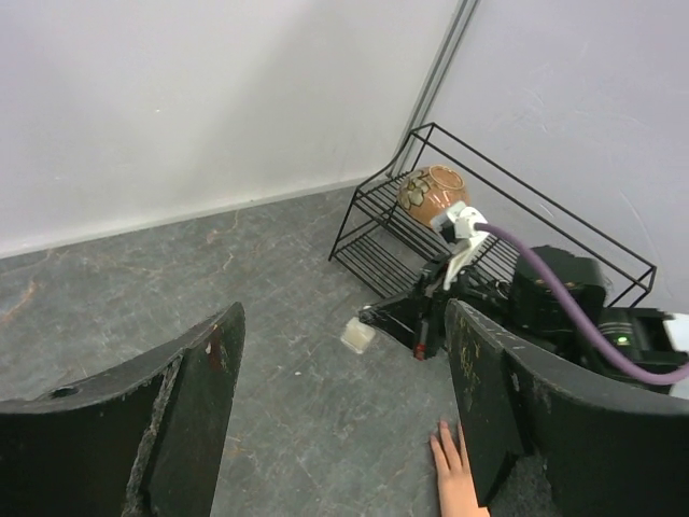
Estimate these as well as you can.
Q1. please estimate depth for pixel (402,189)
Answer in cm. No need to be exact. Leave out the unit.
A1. 73

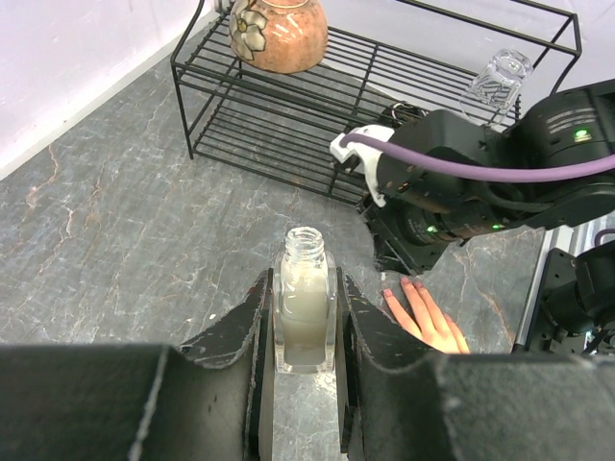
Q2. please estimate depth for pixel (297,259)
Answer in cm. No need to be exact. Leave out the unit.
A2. 12

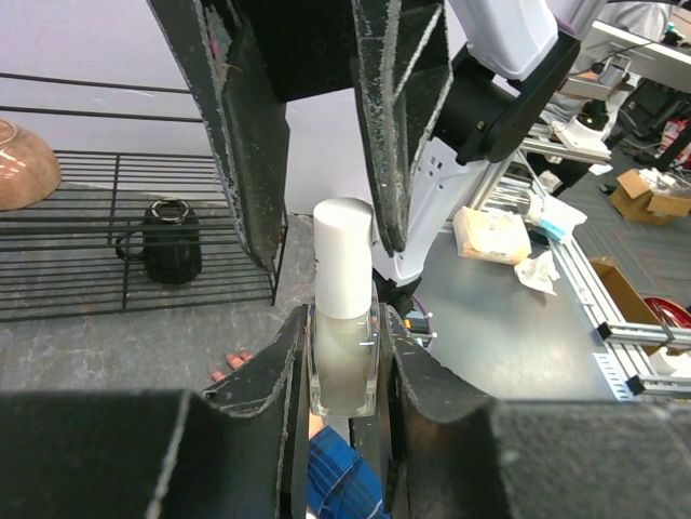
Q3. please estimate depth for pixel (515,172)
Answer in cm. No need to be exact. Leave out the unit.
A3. 113

